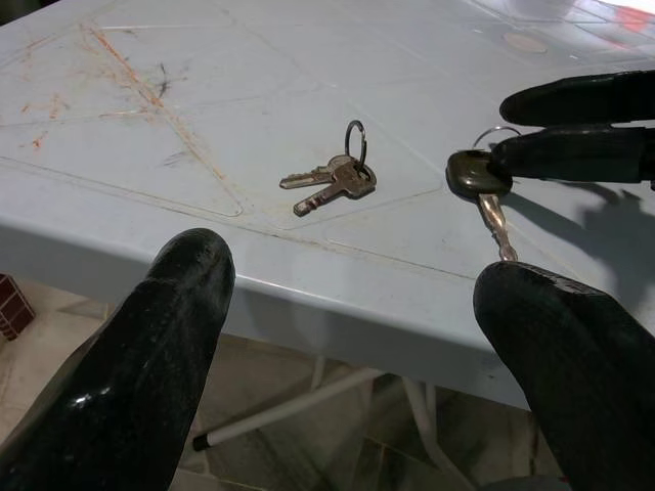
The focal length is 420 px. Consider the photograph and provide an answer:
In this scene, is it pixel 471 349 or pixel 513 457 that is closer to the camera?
pixel 471 349

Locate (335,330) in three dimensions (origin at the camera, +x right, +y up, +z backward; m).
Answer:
(0.002, -0.035, -0.168)

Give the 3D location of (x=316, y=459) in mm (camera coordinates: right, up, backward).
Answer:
(-25, -414, -797)

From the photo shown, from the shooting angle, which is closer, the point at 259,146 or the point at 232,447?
the point at 259,146

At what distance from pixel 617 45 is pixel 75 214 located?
1.889 feet

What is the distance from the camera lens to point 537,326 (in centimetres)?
7.7

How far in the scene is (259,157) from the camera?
0.214m

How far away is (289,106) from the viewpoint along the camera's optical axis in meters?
0.253

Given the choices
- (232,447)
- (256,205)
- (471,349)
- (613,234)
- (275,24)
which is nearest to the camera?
(471,349)

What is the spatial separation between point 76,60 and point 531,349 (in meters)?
0.286

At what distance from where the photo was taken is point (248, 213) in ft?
0.609

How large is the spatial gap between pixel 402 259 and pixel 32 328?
926 millimetres

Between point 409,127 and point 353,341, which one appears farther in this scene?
point 409,127

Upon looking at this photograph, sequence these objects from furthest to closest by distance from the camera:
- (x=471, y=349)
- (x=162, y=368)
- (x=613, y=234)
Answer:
(x=613, y=234), (x=471, y=349), (x=162, y=368)

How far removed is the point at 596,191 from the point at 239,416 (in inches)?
29.63

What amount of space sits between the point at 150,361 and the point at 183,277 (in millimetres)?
20

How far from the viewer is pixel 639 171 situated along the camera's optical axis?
17.8 centimetres

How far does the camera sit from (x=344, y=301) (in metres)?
0.161

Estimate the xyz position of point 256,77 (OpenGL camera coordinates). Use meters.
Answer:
(-0.048, 0.111, -0.272)

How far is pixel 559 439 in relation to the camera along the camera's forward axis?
7.2 centimetres

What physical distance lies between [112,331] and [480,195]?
195 millimetres

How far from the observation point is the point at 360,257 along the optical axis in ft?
0.586

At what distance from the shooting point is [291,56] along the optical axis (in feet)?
0.990
